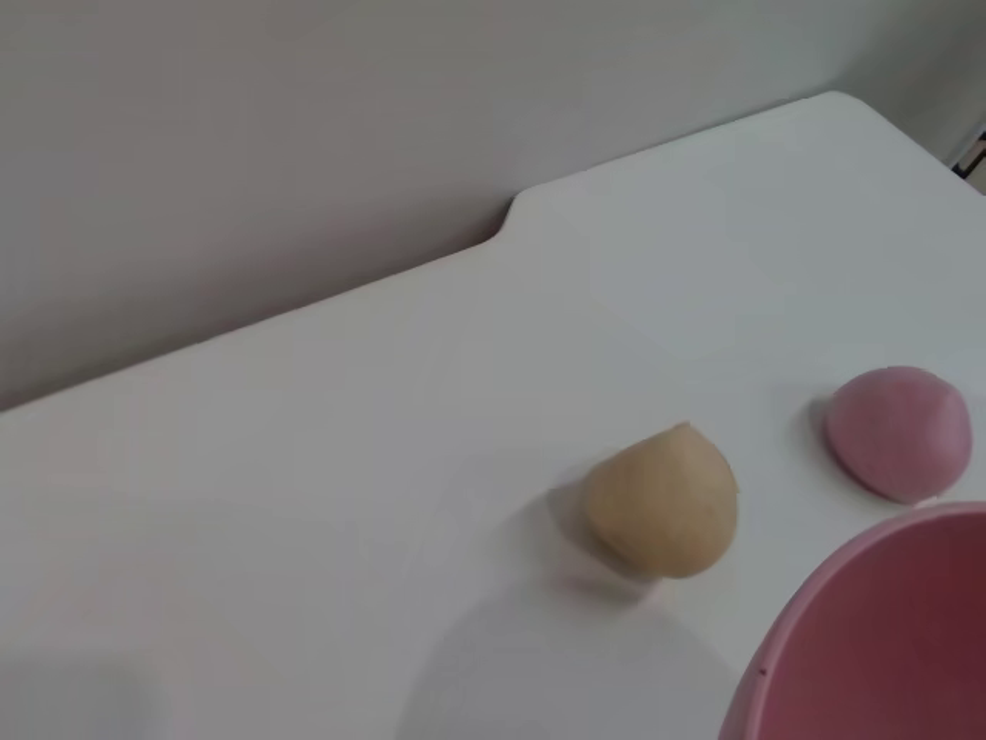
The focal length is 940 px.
Prompt: Would the beige ball at (663, 497) have to shift right in the image to move horizontally toward the small matte pink ball at (898, 427)?
Response: yes

Prompt: After a left-right flip of the picture, where would the small matte pink ball at (898, 427) sit relative to the beige ball at (663, 497): left or right?
Response: left

